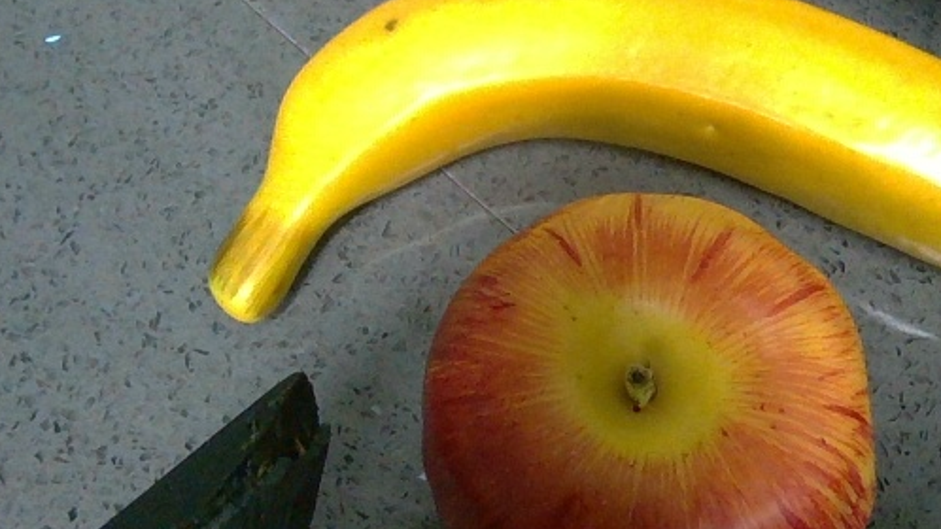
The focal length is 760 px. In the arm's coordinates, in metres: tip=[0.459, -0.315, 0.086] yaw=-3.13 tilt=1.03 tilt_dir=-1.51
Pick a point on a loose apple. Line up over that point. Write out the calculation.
Loose apple: at (645, 426)
Spot straight below the gripper: (615, 385)
Offset right in the picture ≈ 0.004 m
Offset up in the picture ≈ -0.005 m
Picture right, in the arm's axes = (cos(yaw), sin(yaw)) = (cos(-3.13), sin(-3.13)) = (-1.000, -0.012)
Picture up, in the arm's axes = (-sin(yaw), cos(yaw)) = (0.012, -1.000)
Move = offset right × picture right + offset up × picture up = 0.004 × (-1.000, -0.012) + (-0.005) × (0.012, -1.000) = (-0.004, 0.005) m
Target = tip + move = (0.459, -0.315) + (-0.004, 0.005) = (0.455, -0.310) m
Distance to move = √((-0.004)² + 0.005²) = 0.006 m
Lined up before moving (within 0.02 m)? 0.006 < 0.02, so yes
